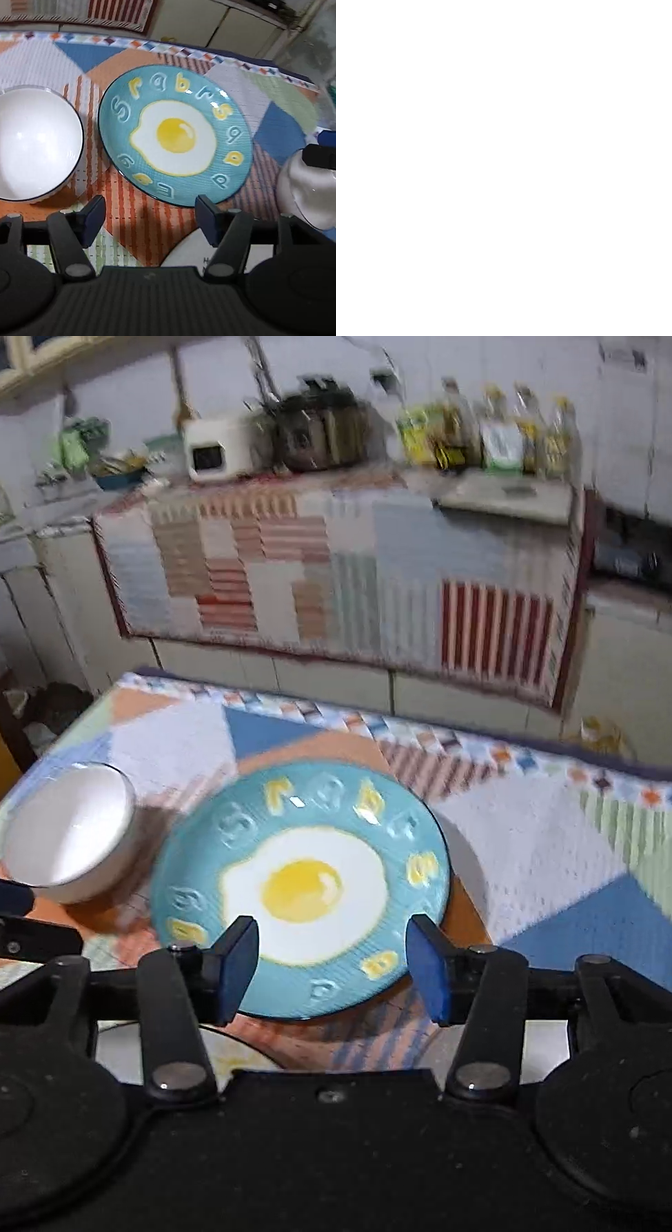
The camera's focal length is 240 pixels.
(1) i need the depth for the table at <15, 56>
In cm, please. Return JSON.
Solution: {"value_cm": 27.4}
(2) Checking: how far is the white sun plate at <192, 252> from the table at <15, 56> (cm)? Return JSON.
Solution: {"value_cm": 35.0}
(3) The white bowl at <23, 144>: more than 39 cm from the lens or not? Return JSON.
Solution: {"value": false}
(4) camera to the white sun plate at <192, 252> distance pls
In cm, please. Return JSON.
Solution: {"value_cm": 24.0}
